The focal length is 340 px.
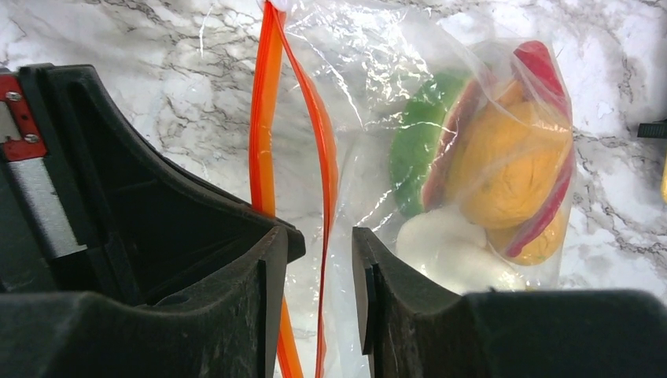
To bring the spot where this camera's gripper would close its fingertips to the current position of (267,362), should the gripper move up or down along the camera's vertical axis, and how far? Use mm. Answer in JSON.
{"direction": "down", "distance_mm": 34}

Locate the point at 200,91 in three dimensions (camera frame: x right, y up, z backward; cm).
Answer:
(-11.6, 8.5, -29.0)

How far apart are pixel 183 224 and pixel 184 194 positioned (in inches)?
0.48

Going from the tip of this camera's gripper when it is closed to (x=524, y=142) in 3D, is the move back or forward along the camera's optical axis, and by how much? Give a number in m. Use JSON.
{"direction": "forward", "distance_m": 0.074}

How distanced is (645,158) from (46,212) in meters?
0.444

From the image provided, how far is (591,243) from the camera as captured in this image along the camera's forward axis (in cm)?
34.0

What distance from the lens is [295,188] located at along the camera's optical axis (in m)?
0.312

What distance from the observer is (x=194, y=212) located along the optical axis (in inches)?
5.15

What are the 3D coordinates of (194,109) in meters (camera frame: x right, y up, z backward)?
(-0.122, 0.070, -0.293)

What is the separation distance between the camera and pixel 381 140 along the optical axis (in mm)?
305

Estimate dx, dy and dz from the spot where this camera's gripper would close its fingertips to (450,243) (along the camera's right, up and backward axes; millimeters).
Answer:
(96, -22, -116)

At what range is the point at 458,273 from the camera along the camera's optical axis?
10.13 inches

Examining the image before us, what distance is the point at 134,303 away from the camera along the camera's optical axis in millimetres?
115

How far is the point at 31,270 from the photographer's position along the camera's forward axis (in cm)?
9.2

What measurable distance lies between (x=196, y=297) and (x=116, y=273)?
54 millimetres

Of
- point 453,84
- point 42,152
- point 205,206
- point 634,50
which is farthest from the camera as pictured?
point 634,50

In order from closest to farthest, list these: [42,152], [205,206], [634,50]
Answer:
[42,152] < [205,206] < [634,50]

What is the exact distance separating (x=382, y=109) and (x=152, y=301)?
0.773 ft

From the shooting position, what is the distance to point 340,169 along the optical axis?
12.22 inches

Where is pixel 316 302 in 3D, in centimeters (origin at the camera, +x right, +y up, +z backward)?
(-1.9, -10.9, -33.7)

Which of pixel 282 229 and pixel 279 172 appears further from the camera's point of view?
pixel 279 172

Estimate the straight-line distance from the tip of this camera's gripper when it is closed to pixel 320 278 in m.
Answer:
0.171

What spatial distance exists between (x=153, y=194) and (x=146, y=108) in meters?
0.214

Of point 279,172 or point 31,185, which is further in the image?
point 279,172

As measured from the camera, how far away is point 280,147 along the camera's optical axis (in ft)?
0.996

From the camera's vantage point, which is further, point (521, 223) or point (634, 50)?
point (634, 50)

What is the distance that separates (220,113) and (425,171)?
0.182 metres
